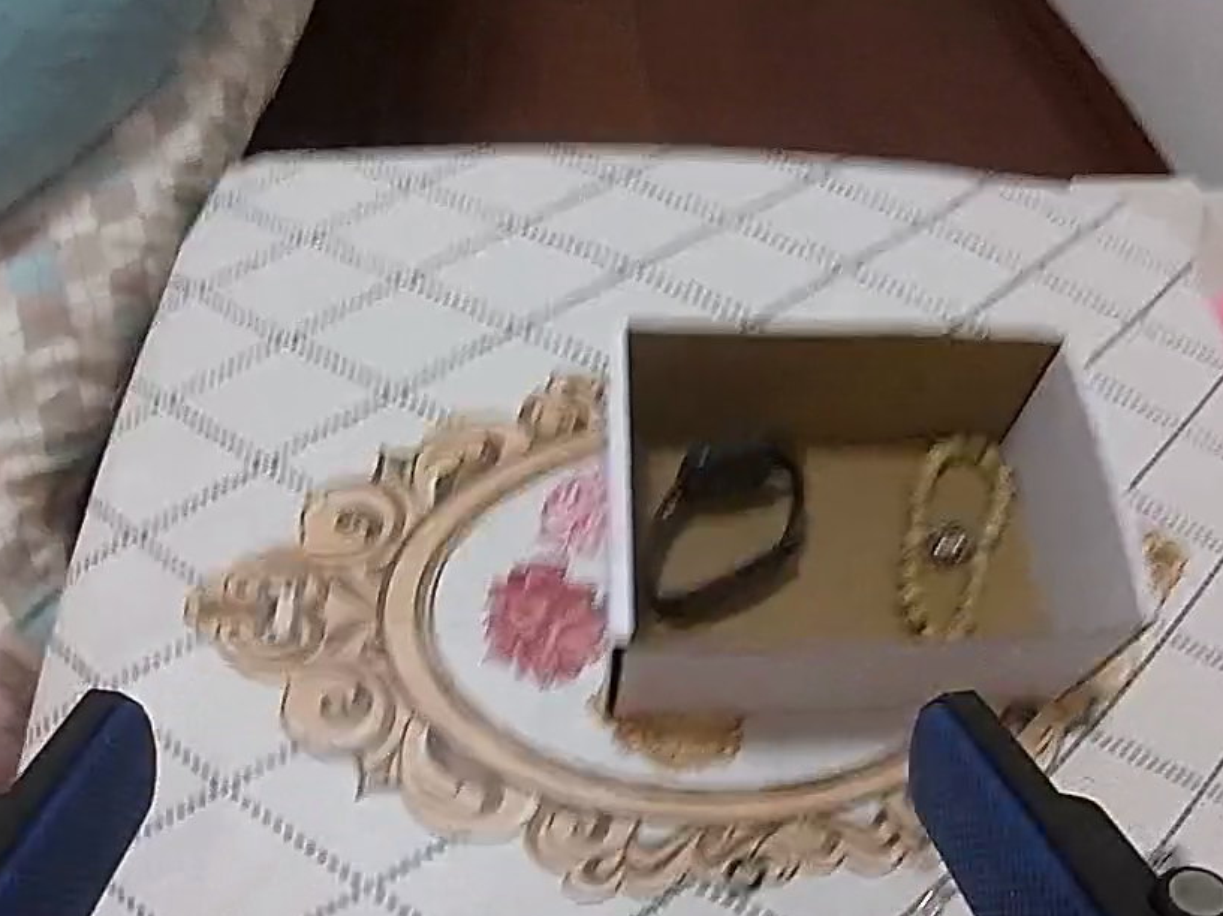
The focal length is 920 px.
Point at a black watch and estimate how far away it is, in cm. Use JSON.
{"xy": [731, 475], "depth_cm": 33.3}
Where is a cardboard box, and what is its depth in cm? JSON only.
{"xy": [856, 401], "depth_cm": 33.6}
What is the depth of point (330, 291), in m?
0.422
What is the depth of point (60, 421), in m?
0.404
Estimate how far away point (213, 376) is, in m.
0.395
